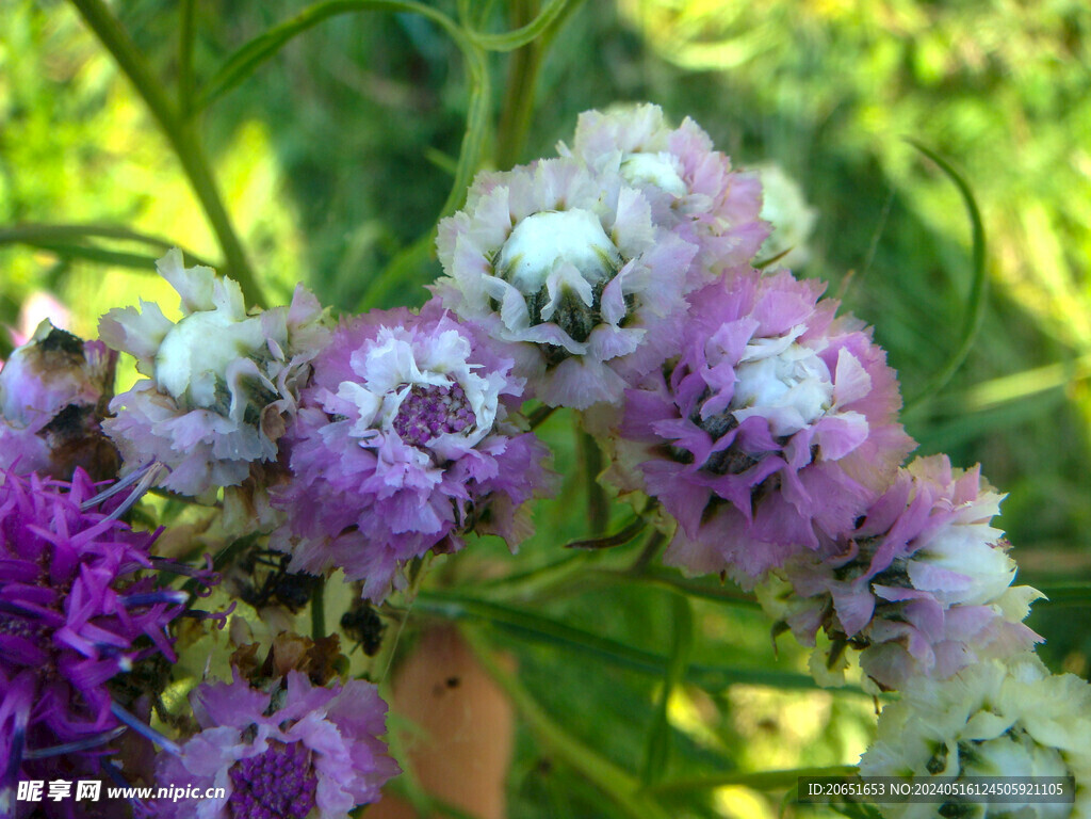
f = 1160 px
Jaw opening for the flower cluster at [596, 254]? In centimeters, please.
Answer:
1.9 centimeters.
Find the true width of the dried flower head at [211, 379]. In centimeters, please.
Answer:
1.5 centimeters.
Jaw opening for the magenta floret at [404, 448]? In centimeters, please.
Answer:
1.8 centimeters.
